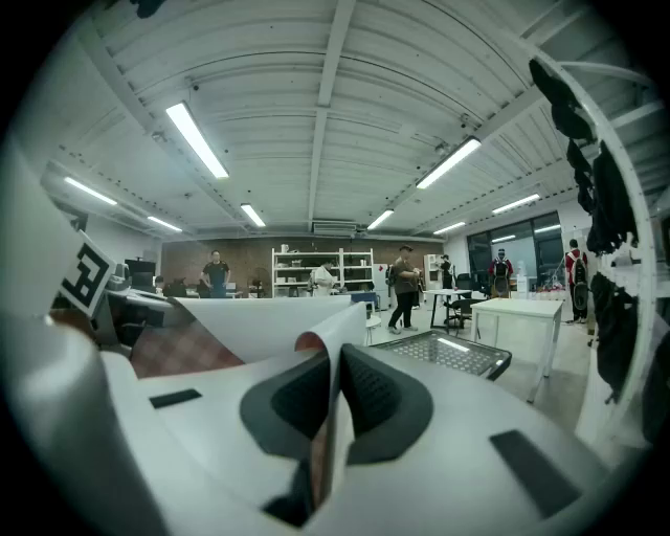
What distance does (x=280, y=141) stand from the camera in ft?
5.522

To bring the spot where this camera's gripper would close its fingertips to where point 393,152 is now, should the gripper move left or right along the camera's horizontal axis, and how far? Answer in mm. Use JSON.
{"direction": "right", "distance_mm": 747}

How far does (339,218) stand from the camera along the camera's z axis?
14.471 feet

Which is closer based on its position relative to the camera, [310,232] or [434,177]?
[434,177]

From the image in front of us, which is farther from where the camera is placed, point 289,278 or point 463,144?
point 289,278

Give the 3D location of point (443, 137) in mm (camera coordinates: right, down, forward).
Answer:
(1336, -1719, 1517)

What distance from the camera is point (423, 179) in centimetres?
201.2

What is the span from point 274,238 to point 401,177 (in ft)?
12.298

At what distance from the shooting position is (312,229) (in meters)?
4.650

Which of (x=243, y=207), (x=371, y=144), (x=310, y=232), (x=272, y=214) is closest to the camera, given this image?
(x=371, y=144)

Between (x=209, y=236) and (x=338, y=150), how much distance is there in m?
4.690

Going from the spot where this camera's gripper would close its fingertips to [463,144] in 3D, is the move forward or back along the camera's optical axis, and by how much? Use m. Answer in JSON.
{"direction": "forward", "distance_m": 1.135}

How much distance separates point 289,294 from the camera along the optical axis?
4214mm

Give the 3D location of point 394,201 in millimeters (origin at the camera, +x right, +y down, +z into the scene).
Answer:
(1197, -1523, 3396)

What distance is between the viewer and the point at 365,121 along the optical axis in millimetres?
1453

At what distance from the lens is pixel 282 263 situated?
434.6 cm

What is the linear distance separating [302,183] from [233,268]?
328.8 cm

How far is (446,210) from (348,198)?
9.163ft

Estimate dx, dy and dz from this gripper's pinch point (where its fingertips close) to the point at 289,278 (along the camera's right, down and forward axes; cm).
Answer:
(-148.4, 27.8, 420.4)

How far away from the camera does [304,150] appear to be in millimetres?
1891

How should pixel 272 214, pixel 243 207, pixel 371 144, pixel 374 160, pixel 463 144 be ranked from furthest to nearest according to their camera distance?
pixel 272 214
pixel 243 207
pixel 374 160
pixel 371 144
pixel 463 144

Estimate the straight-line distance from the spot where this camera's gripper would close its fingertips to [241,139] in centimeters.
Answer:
257.9

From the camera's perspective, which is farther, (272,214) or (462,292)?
(272,214)

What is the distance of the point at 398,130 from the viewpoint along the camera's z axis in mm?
1539

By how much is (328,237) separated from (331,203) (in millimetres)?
1400

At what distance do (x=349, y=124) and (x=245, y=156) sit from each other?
5.091 ft

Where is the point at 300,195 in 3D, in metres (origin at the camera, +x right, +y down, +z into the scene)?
(-0.874, -1.527, 3.107)
